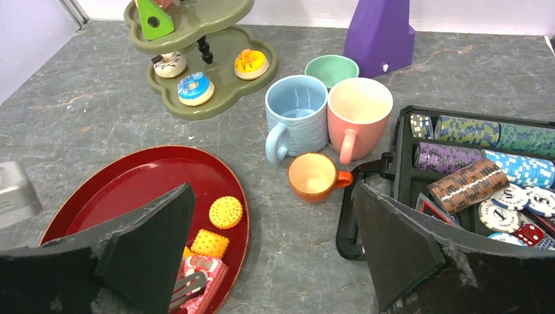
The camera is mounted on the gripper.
Prompt: To tow the pink mug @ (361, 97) toward the nearer side edge of the picture, do you pull it right?
[A] no
[B] yes
Response: [B]

Prompt: Which of the pink mug or the orange cup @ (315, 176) would a wiper moving downward from the image's top border reach sooner?
[A] the orange cup
[B] the pink mug
Response: [B]

Prompt: In a y-up frame laid over the photo, is the y component of the offset vector from the orange cup toward the pink mug negative or positive?
[A] positive
[B] negative
Response: [A]

Prompt: Viewing the camera frame through a mirror by mistake, on which side of the gripper would the orange cup seem to be, left or right?
[A] right
[B] left
Response: [B]

Prompt: If air were blown at the pink mug from the photo's middle outward, which way would the pink mug be pushed, left or right?
[A] right
[B] left
Response: [A]

